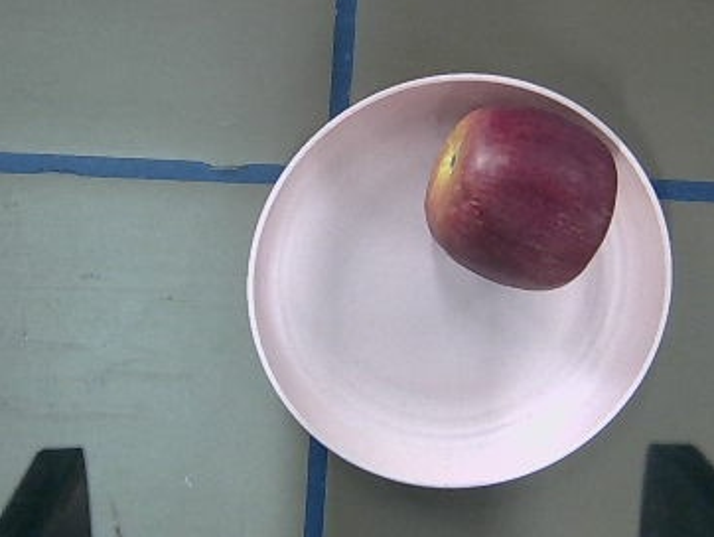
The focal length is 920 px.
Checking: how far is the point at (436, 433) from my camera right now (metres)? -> 0.468 meters
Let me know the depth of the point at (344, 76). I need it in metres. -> 0.436 meters
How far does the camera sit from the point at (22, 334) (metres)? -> 0.454 meters
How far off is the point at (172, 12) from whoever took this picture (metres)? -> 0.425 meters
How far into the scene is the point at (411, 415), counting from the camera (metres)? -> 0.467 meters
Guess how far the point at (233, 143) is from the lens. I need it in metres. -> 0.440 meters
